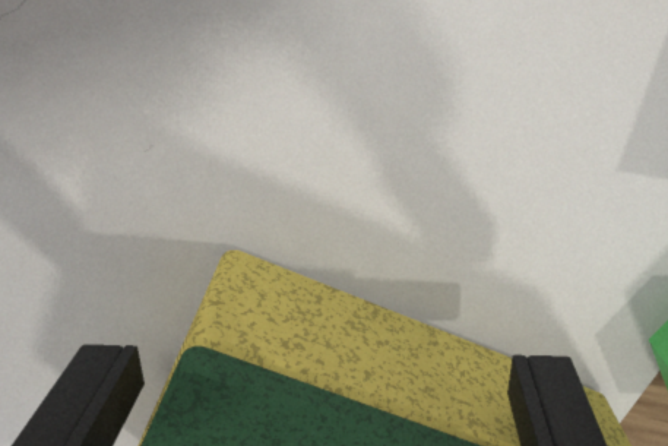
1. Relative to the claw's center line in the wrist camera, how far up or down is the surface at (x=601, y=27)? No need to be exact.
60 millimetres up
2. What about the sponge at (x=336, y=424), within 50 millimetres of the jaw tips?
Yes
3. Robot, how far forward along the gripper's pointing direction is the surface at (x=525, y=320) from your fingertips? No need to be exact.
Approx. 22 millimetres
4. Ignoring left-right and up-down, how far ahead of the fingers along the gripper's axis is the surface at (x=601, y=27)? No need to be exact.
Approx. 24 millimetres
5. Does the surface at (x=525, y=320) lie on the left-hand or right-hand side of the gripper?
Right
